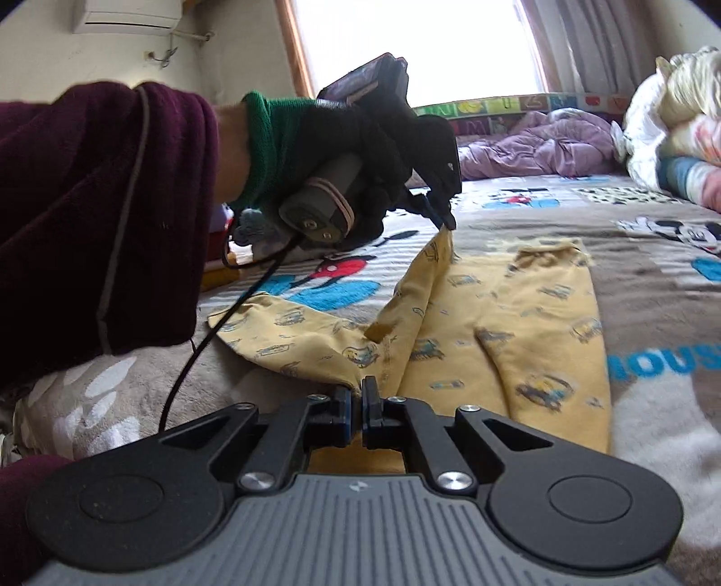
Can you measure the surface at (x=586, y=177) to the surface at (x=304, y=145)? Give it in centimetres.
Close to 129.1 centimetres.
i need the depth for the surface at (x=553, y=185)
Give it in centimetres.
It's about 90.5 centimetres away.
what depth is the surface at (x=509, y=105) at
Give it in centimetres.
The camera is 139.7 centimetres from the surface at (x=509, y=105).
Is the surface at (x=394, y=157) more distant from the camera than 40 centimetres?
no
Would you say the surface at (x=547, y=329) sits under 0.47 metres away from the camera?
yes
